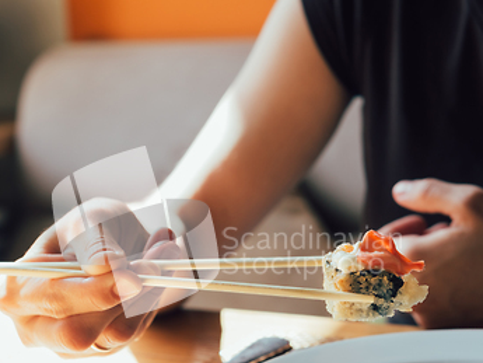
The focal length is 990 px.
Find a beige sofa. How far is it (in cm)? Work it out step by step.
Location: (167, 122)
Opposite edges: (27, 77), (357, 220)
Apparent size = √((357 - 27)² + (220 - 77)²) = 360 px
Real size ≈ 43.4 cm
Depth = focal length × real size / apparent size = 990 × 43.4 / 360 = 119.3 cm
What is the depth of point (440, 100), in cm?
72.0
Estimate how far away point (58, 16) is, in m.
1.417
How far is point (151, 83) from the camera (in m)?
1.174
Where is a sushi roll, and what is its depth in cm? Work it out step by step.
Location: (373, 278)
Opposite edges: (324, 269), (427, 288)
Apparent size = √((427 - 324)² + (288 - 269)²) = 105 px
Real size ≈ 4.9 cm
Depth = focal length × real size / apparent size = 990 × 4.9 / 105 = 46.2 cm
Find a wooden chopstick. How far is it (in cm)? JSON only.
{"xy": [77, 274], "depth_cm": 43.5}
